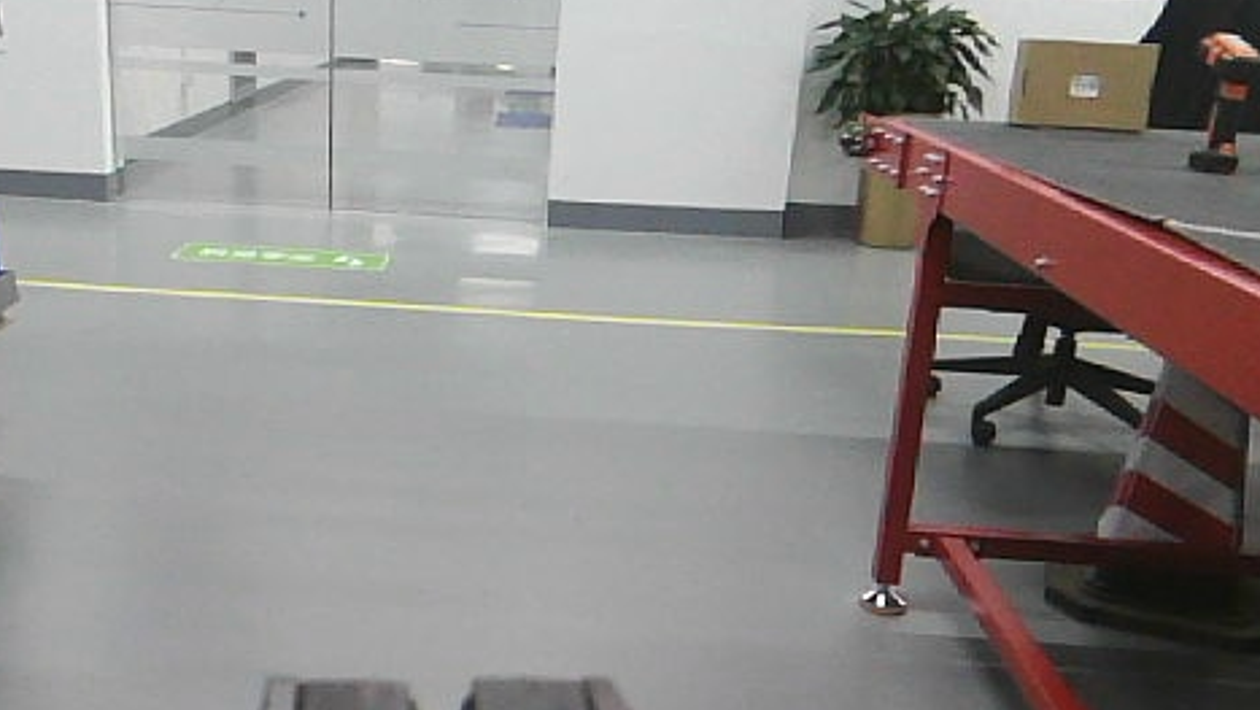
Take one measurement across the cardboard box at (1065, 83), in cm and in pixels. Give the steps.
Actual size ≈ 25.4 cm
Opposite edges: (1013, 82), (1151, 87)
Apparent size = √((1151 − 1013)² + (87 − 82)²) = 138 px
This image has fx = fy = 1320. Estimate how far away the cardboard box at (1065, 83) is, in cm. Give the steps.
Distance = focal length × actual size / apparent size = 1320 × 25.4 / 138 = 243.0 cm
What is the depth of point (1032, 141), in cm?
220.3
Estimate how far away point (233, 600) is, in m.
2.195
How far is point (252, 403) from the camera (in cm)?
316.1
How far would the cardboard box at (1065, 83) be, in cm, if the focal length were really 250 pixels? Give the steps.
Distance = focal length × actual size / apparent size = 250 × 25.4 / 138 = 46.0 cm
